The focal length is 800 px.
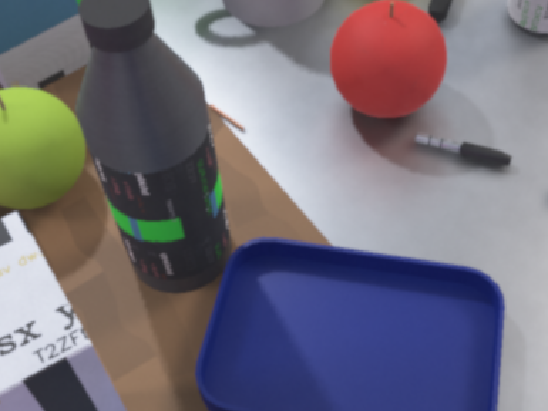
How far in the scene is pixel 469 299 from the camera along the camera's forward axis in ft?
1.469

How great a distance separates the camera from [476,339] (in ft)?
1.419

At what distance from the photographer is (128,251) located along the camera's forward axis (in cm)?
45.1

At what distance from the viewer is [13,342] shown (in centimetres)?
26.5

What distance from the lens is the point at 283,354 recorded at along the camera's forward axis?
1.422ft

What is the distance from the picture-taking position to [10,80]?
0.554m
